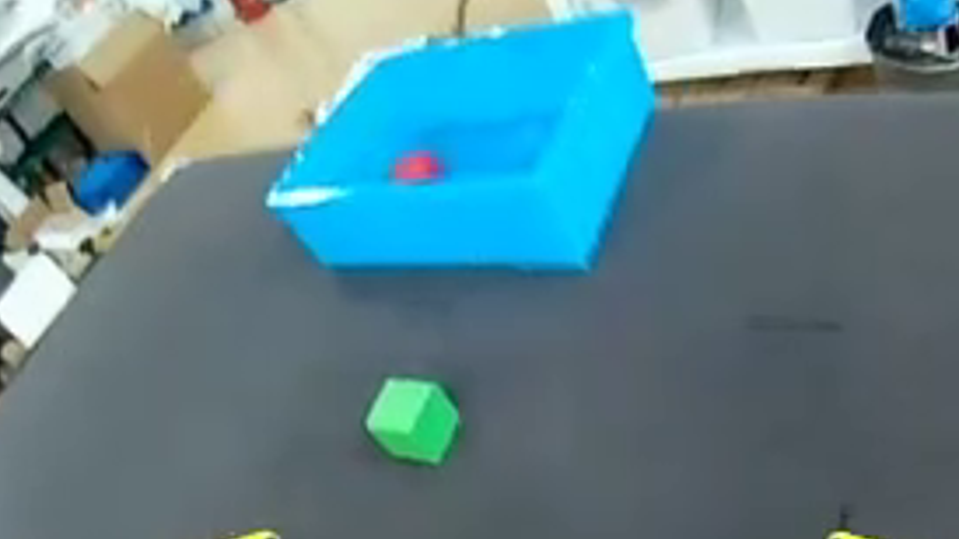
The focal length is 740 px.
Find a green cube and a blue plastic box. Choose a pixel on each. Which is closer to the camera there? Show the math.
Green cube: pixel (411, 418), depth ≈ 34.7 cm
Blue plastic box: pixel (530, 117), depth ≈ 54.1 cm
Depths: 34.7 < 54.1
Answer: green cube
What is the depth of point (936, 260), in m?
0.329
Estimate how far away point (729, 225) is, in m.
0.396
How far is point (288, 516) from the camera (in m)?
0.371
